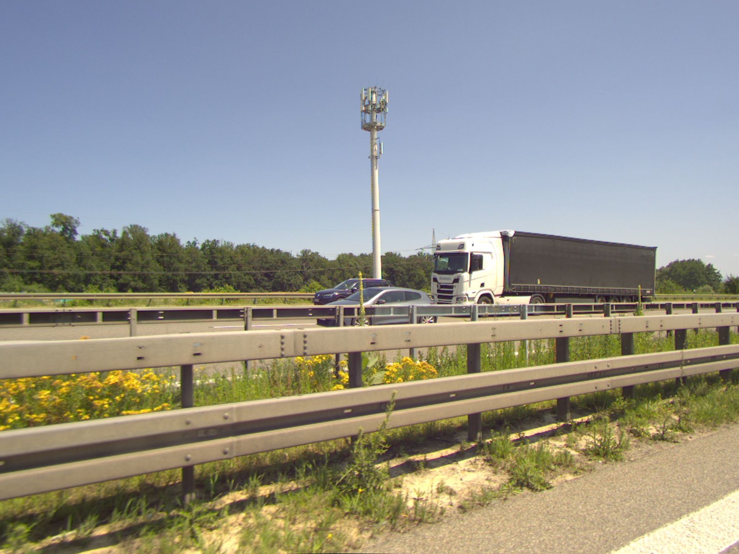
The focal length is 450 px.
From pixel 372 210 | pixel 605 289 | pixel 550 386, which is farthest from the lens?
pixel 372 210

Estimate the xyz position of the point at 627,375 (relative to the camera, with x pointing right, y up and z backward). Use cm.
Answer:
(280, -103, -510)

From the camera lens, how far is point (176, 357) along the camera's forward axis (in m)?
2.70

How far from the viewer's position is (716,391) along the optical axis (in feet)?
18.9

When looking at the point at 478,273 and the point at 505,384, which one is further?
the point at 478,273

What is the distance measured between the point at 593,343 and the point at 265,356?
22.6 ft

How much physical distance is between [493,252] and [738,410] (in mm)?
17028

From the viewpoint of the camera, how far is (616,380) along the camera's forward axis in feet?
16.4

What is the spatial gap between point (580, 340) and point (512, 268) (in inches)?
613

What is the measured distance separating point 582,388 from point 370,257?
7395cm

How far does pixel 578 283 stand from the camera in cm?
2589

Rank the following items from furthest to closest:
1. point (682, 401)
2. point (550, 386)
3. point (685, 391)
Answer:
point (685, 391), point (682, 401), point (550, 386)

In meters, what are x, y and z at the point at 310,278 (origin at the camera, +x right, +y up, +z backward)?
(-4.86, -0.14, -37.00)

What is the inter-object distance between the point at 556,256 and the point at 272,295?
18611mm

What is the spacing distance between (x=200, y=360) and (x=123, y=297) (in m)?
28.1

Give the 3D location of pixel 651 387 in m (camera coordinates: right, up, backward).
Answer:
(3.88, -1.46, -6.50)

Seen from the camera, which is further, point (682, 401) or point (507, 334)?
point (682, 401)

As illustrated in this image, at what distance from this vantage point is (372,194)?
257ft

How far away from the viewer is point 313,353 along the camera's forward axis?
3.31m

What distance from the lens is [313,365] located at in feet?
18.6

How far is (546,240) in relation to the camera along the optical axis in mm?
24345

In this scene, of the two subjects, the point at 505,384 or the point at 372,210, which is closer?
the point at 505,384

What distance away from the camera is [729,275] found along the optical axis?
7339 cm
